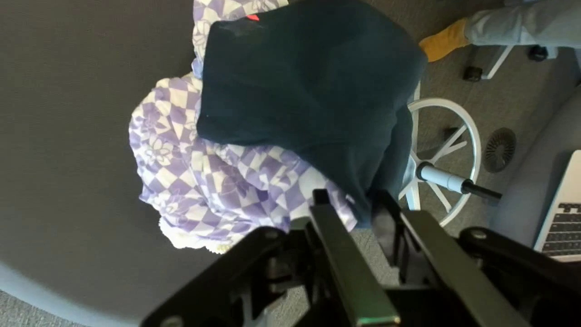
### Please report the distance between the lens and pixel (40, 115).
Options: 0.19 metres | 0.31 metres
0.31 metres

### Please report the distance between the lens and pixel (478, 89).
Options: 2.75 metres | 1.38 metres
1.38 metres

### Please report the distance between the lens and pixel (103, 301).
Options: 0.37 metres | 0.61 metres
0.37 metres

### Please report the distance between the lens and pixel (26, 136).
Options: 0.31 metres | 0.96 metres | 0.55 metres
0.31 metres

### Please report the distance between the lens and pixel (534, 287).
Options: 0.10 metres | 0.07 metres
0.10 metres

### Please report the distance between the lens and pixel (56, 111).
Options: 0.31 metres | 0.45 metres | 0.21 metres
0.31 metres

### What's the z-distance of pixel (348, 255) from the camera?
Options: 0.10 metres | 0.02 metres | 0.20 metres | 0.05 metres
0.10 metres

